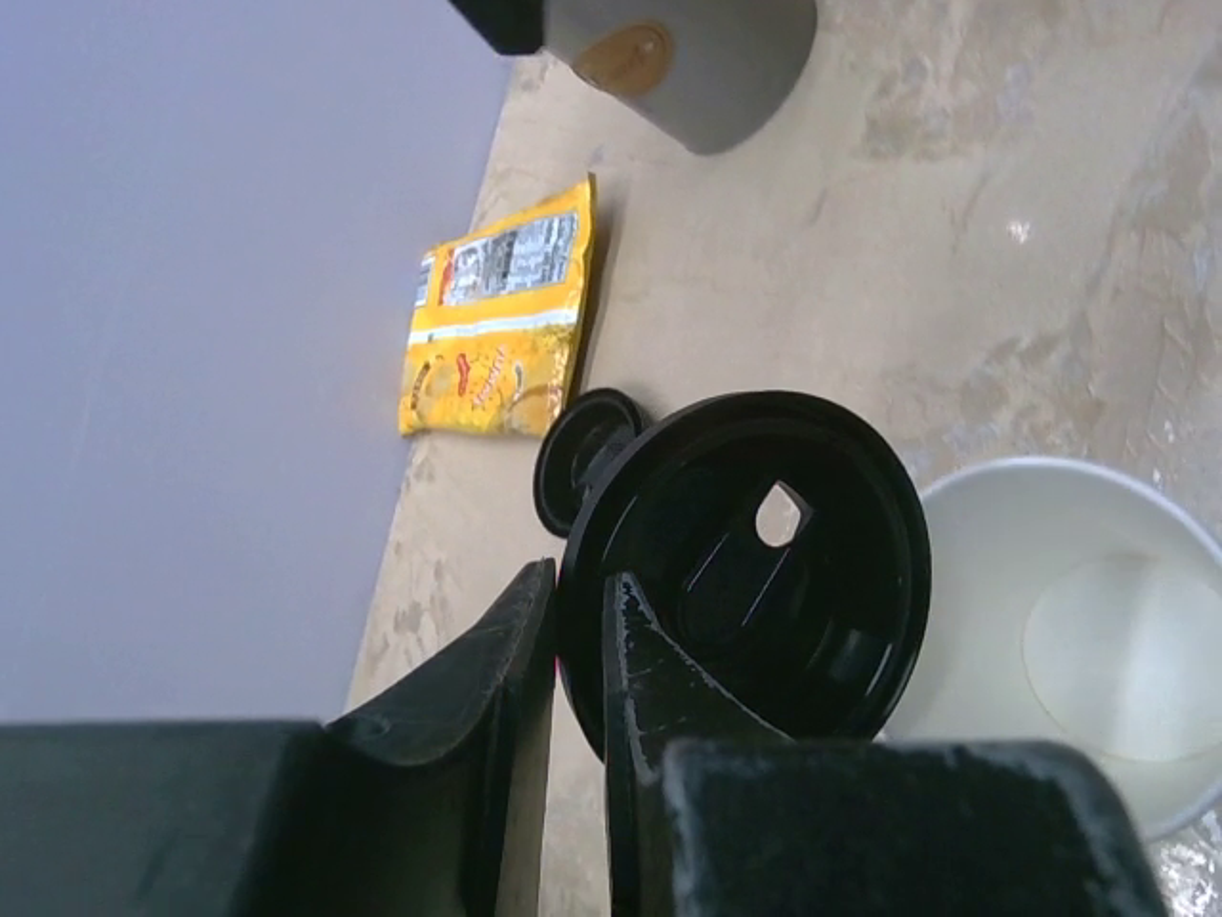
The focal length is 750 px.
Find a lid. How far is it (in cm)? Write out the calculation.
Pixel: (604, 419)
Edge pixels: (536, 513), (622, 393)
Size in pixels = sqrt((622 - 536)^2 + (513 - 393)^2) = 148 px
Real size ≈ 8.8 cm
Distance = focal length * real size / size in pixels = 750 * 8.8 / 148 = 44.6 cm
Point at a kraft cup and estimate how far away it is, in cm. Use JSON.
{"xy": [1075, 629], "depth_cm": 24.3}
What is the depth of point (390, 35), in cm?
60.7
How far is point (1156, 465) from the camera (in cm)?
23.7
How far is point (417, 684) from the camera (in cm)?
8.8
